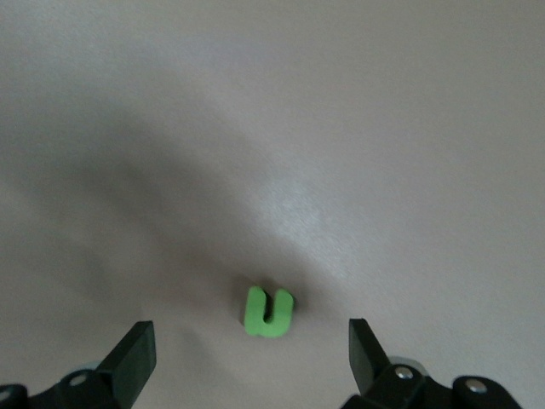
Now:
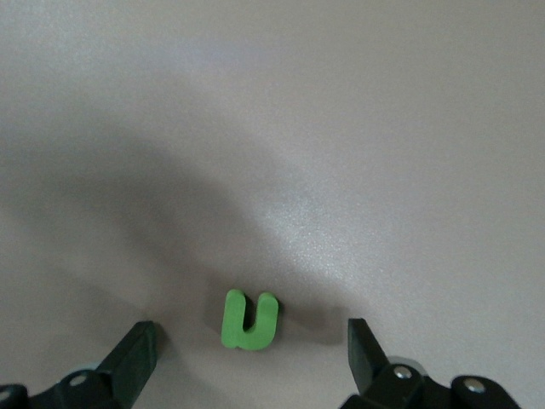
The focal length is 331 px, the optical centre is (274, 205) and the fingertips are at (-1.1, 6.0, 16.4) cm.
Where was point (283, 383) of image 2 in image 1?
[295, 363]
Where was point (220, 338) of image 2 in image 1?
[242, 327]
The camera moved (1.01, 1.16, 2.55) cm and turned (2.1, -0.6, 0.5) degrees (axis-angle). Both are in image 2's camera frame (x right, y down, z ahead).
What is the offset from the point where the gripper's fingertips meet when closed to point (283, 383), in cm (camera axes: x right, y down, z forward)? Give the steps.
In image 1: (295, 363)
Lens distortion: small
Corrected for the turn = (295, 363) rotated by (-2.1, 0.6, -0.5) degrees = (300, 378)
Shift in x = 300 - 283 = 17 px
Pixels from centre = 300 - 274 = 26 px
Depth = (focal length · move right - pixels from centre · move ahead) / shift = (331 · 1.01 - 26 · 2.55) / 17 = (334.31 - 66.3) / 17 = 268.01 / 17 = 15.8 cm
Right of the camera = (x - centre x) · depth / focal length = (283 - 274) · 15.8 / 331 = 0.4 cm
Down from the camera = (y - centre y) · depth / focal length = (383 - 205) · 15.8 / 331 = 8.5 cm
Offset = (right, down, depth) - fingertips = (0.4, 8.5, 15.8) - (-1.1, 6.0, 16.4) = (1.5, 2.5, -0.6) cm
Would closing now pinch that exact spot? no
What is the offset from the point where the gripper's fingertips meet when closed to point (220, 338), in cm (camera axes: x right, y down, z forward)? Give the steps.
In image 1: (242, 327)
Lens distortion: small
Corrected for the turn = (242, 327) rotated by (-2.1, 0.6, -0.5) degrees = (246, 341)
Shift in x = 246 - 220 = 26 px
Pixels from centre = 246 - 274 = -28 px
Depth = (focal length · move right - pixels from centre · move ahead) / shift = (331 · 1.01 - (-28) · 2.55) / 26 = (334.31 - (-71.4)) / 26 = 405.71 / 26 = 15.6 cm
Right of the camera = (x - centre x) · depth / focal length = (220 - 274) · 15.6 / 331 = -2.5 cm
Down from the camera = (y - centre y) · depth / focal length = (338 - 205) · 15.6 / 331 = 6.3 cm
Offset = (right, down, depth) - fingertips = (-2.5, 6.3, 15.6) - (-1.1, 6.0, 16.4) = (-1.4, 0.3, -0.8) cm
Would closing now pinch that exact spot? yes
